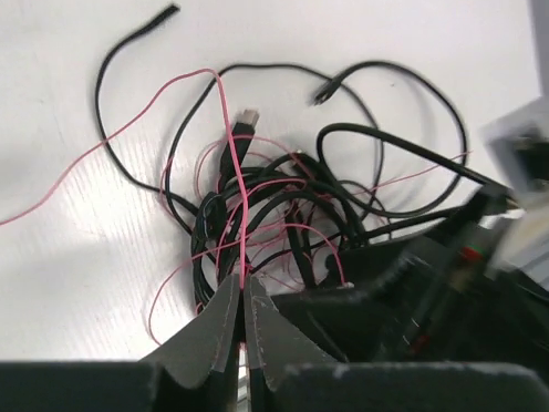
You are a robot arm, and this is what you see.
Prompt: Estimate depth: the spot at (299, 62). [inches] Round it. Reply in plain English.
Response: The spot at (299, 62) has a depth from the camera of 14 in.

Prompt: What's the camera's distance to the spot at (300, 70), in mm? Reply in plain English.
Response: Seen from the camera, the spot at (300, 70) lies at a depth of 359 mm.

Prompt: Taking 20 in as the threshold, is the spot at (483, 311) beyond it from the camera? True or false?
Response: False

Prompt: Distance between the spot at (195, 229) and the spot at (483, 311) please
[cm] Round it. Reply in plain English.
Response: Going straight from the spot at (195, 229) to the spot at (483, 311) covers 18 cm.

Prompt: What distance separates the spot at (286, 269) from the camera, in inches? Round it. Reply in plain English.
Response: The camera sees the spot at (286, 269) at a depth of 14 in.

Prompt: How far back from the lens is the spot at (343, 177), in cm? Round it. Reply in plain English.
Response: From where the picture was taken, the spot at (343, 177) is about 38 cm away.

